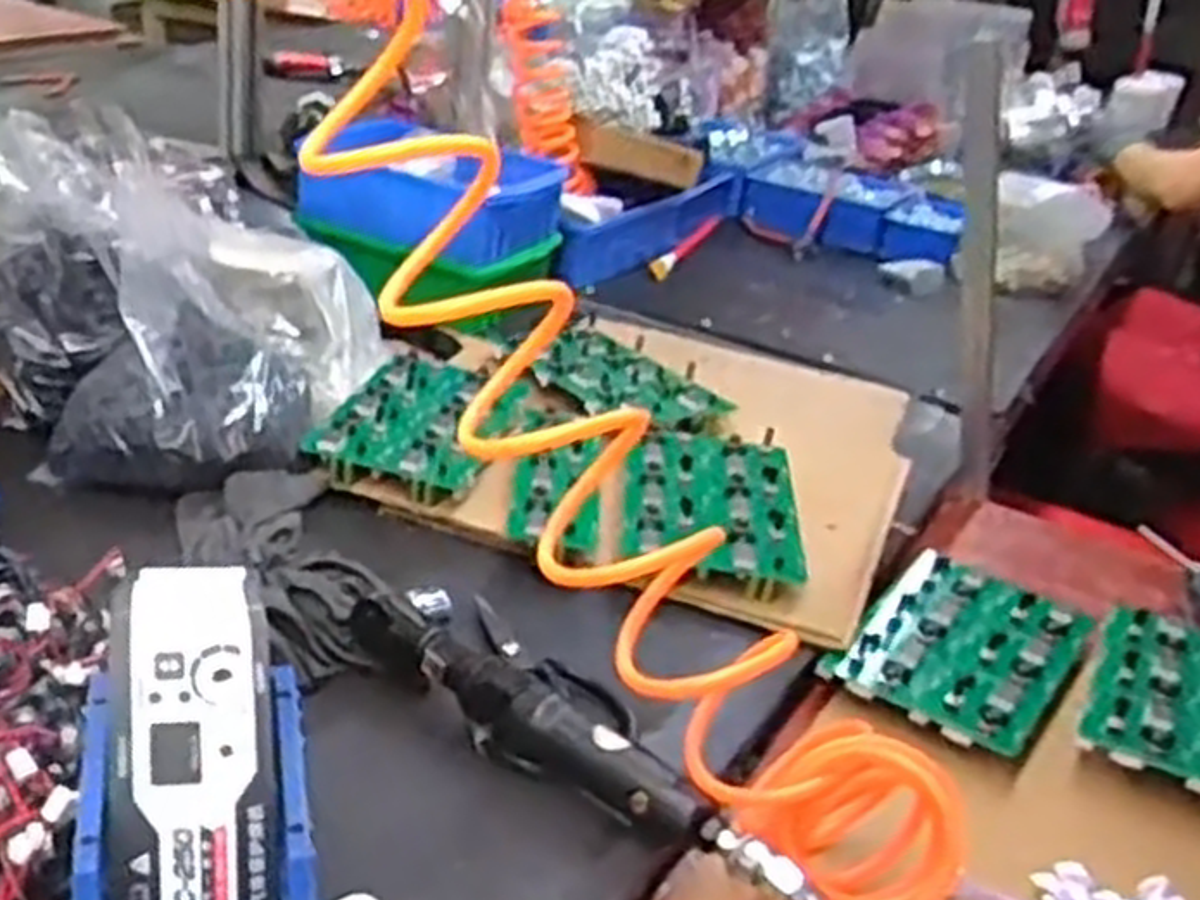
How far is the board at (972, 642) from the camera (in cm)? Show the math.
Edges: (872, 606), (1060, 696)
Real span: about 14.5 cm
Span in the image = sqrt((1060 - 872)^2 + (696 - 606)^2) = 208 px
Focal length: about 1240 px
Depth = focal length * real span / span in the image = 1240 * 14.5 / 208 = 86.4 cm
